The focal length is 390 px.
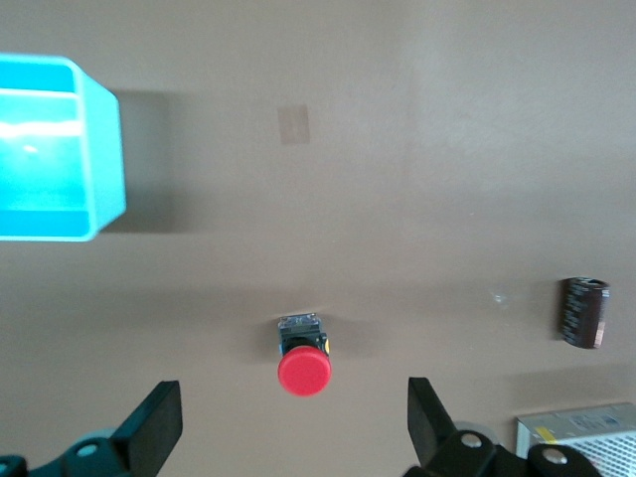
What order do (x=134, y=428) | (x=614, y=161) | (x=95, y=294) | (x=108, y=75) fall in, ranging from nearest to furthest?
(x=134, y=428) < (x=108, y=75) < (x=95, y=294) < (x=614, y=161)

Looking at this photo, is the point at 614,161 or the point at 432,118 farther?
the point at 614,161

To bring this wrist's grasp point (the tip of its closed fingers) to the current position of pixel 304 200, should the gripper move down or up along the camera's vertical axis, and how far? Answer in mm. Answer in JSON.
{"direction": "up", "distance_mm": 98}

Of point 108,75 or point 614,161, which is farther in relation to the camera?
point 614,161

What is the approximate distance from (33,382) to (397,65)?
0.409 metres

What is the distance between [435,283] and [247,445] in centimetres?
23.6

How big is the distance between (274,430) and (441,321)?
190 mm

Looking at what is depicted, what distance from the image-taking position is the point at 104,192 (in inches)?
10.33

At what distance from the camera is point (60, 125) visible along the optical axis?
0.954 ft

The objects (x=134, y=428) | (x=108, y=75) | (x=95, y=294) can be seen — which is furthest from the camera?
(x=95, y=294)

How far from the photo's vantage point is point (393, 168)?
325 millimetres

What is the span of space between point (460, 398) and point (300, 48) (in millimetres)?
353

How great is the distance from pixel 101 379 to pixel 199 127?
9.28 inches

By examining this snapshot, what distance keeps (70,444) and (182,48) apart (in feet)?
1.176

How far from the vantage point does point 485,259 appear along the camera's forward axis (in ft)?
1.152

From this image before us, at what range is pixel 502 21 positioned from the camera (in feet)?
1.012

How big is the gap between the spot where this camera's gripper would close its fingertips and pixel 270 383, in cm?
20.6

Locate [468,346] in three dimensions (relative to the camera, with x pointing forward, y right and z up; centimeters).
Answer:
(36.9, 14.2, -10.0)

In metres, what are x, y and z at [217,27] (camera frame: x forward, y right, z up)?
(0.289, -0.079, 0.163)

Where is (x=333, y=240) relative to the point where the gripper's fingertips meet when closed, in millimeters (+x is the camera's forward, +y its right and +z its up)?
(169, 21, 64)

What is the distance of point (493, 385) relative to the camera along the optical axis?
0.381m

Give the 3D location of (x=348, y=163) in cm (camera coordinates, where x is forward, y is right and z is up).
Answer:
(32.0, 2.3, 6.6)

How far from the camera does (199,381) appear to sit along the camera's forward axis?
34.8cm

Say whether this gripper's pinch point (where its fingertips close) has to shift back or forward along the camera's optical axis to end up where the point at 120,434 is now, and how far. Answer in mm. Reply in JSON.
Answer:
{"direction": "back", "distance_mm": 50}

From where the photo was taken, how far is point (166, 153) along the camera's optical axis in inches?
11.97

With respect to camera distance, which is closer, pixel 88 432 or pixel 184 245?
pixel 184 245

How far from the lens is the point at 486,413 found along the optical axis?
15.27 inches
